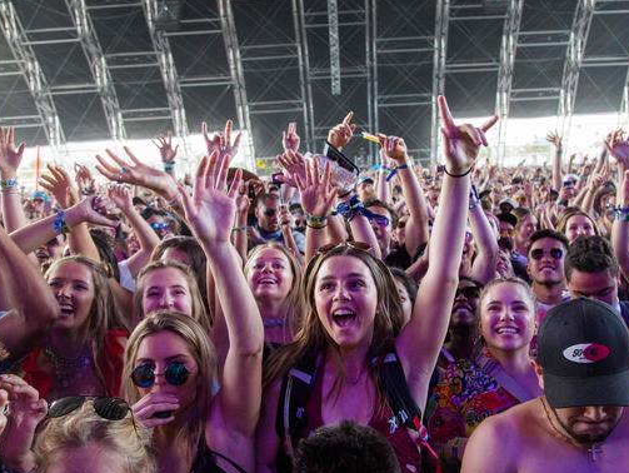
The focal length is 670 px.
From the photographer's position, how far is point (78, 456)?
1.73m

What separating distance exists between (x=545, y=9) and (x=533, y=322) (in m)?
18.2

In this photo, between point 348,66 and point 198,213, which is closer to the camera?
point 198,213

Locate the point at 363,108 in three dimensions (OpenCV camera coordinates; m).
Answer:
(1.46, -3.84, 20.28)

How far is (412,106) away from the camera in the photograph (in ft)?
67.5

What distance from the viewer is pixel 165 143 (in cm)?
550

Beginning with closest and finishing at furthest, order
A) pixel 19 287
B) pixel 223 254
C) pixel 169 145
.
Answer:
pixel 223 254
pixel 19 287
pixel 169 145

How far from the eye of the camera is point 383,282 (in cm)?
261

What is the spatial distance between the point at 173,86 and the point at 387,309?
59.1ft

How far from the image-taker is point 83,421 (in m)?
1.81

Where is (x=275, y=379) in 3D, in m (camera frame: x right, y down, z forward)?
(-0.14, 0.52, 2.44)

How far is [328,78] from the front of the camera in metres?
19.6

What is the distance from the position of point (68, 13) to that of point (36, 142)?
4095mm

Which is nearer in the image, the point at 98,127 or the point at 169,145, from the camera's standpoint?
the point at 169,145

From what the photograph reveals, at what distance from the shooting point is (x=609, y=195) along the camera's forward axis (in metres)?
7.47

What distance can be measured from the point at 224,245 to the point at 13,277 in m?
1.05

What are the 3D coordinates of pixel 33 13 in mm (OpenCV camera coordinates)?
(-7685, -6095, 18195)

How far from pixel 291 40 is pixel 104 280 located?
55.0ft

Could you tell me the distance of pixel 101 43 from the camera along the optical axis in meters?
18.8

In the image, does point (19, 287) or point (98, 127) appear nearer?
point (19, 287)

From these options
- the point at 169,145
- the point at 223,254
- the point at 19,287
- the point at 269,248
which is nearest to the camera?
the point at 223,254

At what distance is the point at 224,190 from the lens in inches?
97.6

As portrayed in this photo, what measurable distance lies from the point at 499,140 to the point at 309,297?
19.6 metres
